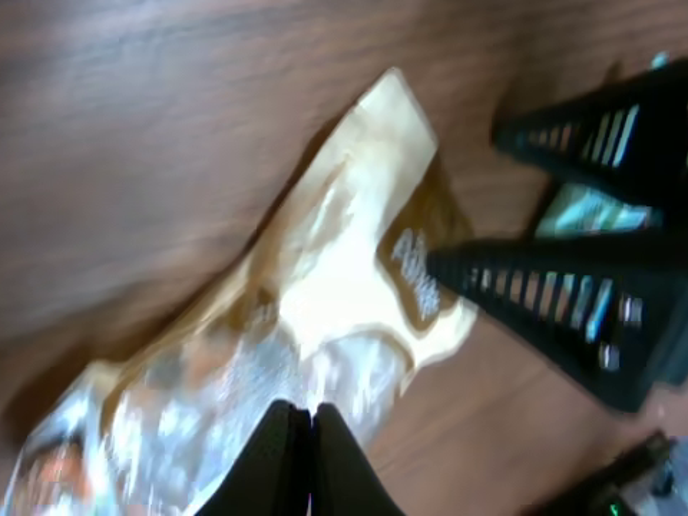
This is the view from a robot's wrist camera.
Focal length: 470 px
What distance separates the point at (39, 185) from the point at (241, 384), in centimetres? 11.4 cm.
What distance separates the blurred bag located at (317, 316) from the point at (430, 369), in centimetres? 10.9 cm.
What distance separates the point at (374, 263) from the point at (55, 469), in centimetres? 15.8 cm.
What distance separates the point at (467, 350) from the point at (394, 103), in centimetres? 17.3 cm.
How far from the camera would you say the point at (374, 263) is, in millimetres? 221 mm.
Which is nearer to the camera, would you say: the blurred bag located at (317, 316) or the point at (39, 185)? The point at (39, 185).
